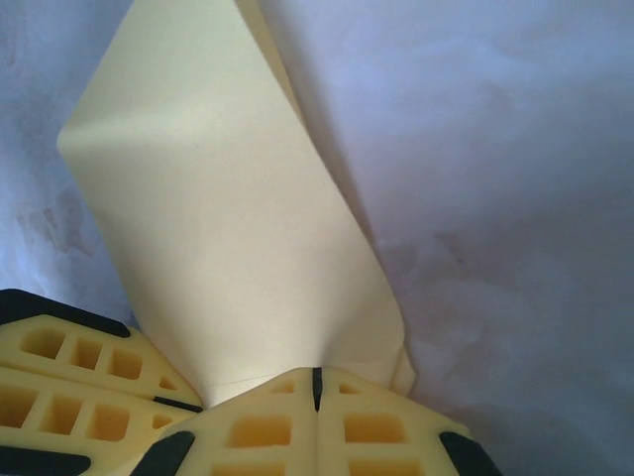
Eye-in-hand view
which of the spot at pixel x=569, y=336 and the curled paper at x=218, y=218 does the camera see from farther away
The curled paper at x=218, y=218

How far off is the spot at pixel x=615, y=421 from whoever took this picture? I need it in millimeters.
~61 mm

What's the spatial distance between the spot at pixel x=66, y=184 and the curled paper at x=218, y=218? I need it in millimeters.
~97 mm

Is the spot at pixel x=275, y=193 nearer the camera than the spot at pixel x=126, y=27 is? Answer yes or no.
Yes

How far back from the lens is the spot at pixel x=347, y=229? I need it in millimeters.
~83 mm

